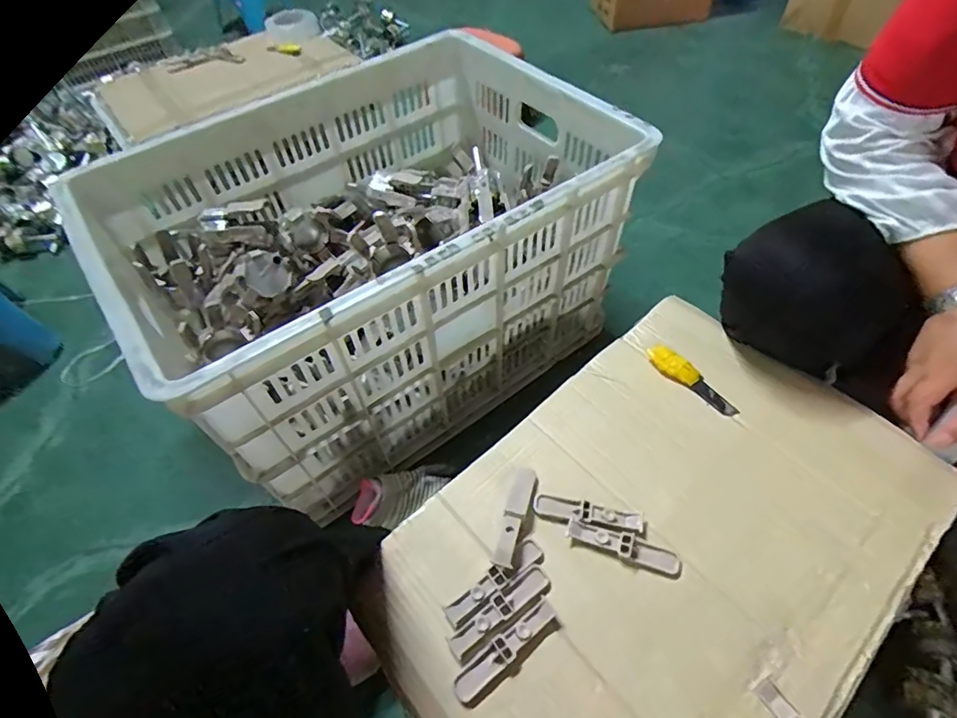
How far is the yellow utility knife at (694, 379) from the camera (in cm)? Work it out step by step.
Edge pixels: (647, 349), (738, 411)
Real span parallel to the image plane ~ 12.3 cm
Span in the image = sqrt((738 - 647)**2 + (411 - 349)**2) = 110 px
Focal length ~ 490 px
Depth = focal length * real span / span in the image = 490 * 12.3 / 110 = 54.8 cm
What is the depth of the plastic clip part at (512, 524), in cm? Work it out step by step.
Edge pixels: (527, 468), (504, 568)
Real span parallel to the image plane ~ 9.6 cm
Span in the image = sqrt((527 - 504)**2 + (568 - 468)**2) = 103 px
Depth = focal length * real span / span in the image = 490 * 9.6 / 103 = 45.7 cm
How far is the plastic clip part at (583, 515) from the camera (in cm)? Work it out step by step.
Edge pixels: (533, 505), (645, 523)
Real span parallel to the image plane ~ 10.7 cm
Span in the image = sqrt((645 - 533)**2 + (523 - 505)**2) = 113 px
Depth = focal length * real span / span in the image = 490 * 10.7 / 113 = 46.4 cm
